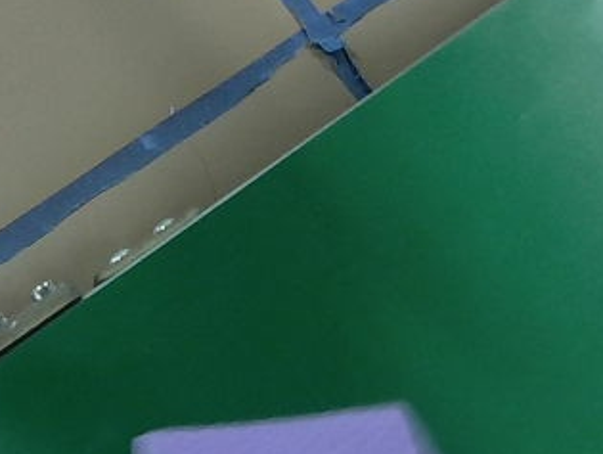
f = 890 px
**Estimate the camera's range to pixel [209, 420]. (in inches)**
Around 8.8 inches.

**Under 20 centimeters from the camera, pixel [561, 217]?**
no

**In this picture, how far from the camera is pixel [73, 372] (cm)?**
Around 21.9 centimeters.

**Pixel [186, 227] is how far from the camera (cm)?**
About 23.4 centimeters from the camera.

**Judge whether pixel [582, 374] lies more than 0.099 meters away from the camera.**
yes

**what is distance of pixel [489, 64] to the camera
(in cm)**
It's about 26.5 centimeters away.

